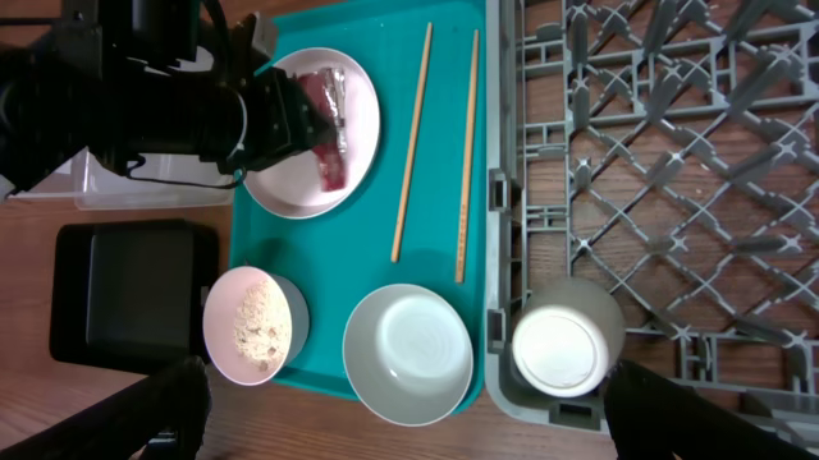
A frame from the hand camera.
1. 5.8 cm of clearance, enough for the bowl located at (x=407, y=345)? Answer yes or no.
no
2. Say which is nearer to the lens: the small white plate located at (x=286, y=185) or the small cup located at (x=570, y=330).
the small cup
